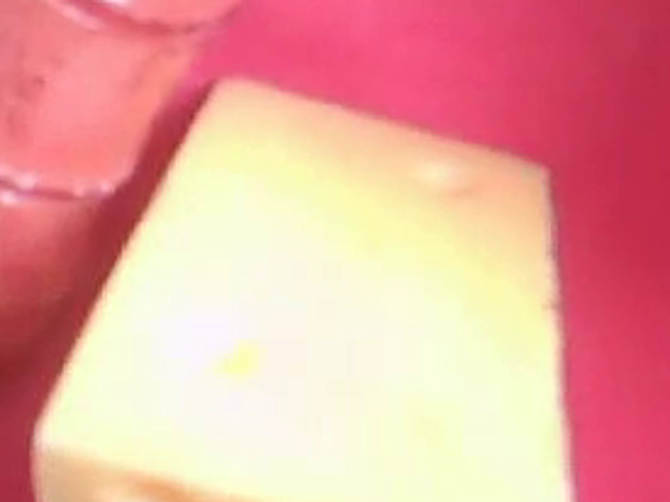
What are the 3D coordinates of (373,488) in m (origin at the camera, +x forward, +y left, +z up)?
(0.073, -0.002, -0.015)

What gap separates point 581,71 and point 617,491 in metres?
0.04

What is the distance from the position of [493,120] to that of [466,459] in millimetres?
40

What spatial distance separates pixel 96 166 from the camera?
9.0 cm

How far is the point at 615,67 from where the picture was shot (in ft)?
0.35

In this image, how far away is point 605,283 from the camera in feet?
0.36

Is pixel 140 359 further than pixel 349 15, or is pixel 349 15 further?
pixel 349 15

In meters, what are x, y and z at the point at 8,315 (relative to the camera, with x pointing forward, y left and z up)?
(0.094, 0.026, -0.005)

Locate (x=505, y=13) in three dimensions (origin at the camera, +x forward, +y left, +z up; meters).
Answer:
(0.105, -0.014, 0.020)

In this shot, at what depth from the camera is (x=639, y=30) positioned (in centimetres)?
10.5

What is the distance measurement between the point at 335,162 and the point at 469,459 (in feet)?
0.10

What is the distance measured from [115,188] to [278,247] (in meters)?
0.02

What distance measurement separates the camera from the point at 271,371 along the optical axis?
78mm

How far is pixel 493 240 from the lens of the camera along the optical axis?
9.2cm

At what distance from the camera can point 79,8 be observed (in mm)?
85

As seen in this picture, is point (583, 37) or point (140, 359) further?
point (583, 37)

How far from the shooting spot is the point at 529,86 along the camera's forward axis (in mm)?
107

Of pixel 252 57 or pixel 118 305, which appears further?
pixel 252 57

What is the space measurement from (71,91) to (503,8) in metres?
0.04

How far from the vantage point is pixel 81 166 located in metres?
0.09
